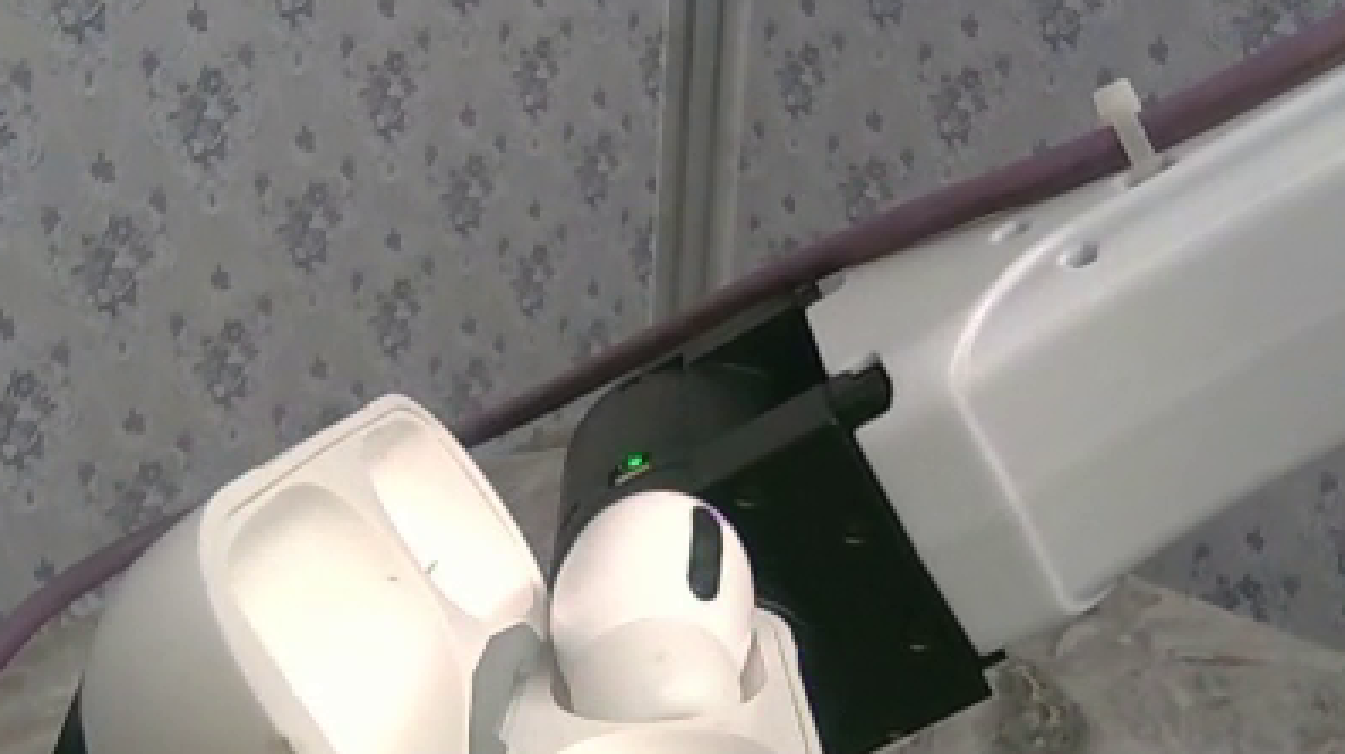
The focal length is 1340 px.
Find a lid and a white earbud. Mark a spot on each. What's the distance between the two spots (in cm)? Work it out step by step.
Lid: at (283, 667), depth ≈ 5.9 cm
White earbud: at (653, 592), depth ≈ 9.1 cm
Gap across the image ≈ 1.7 cm
Depth gap = 9.1 - 5.9 = 3.2 cm
Distance = √(gap across the image² + depth gap²) = √(1.7² + 3.2²) = 3.6 cm
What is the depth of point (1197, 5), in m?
0.709
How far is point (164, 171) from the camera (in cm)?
65.6
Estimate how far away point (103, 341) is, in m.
0.658
